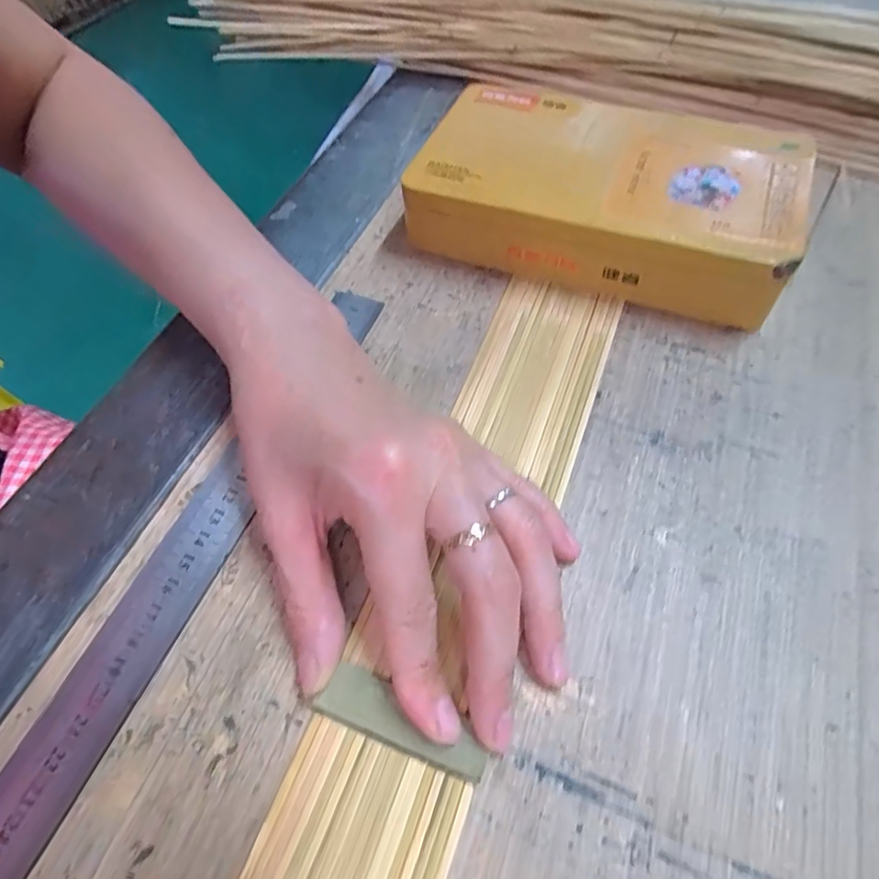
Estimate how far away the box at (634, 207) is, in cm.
28.7
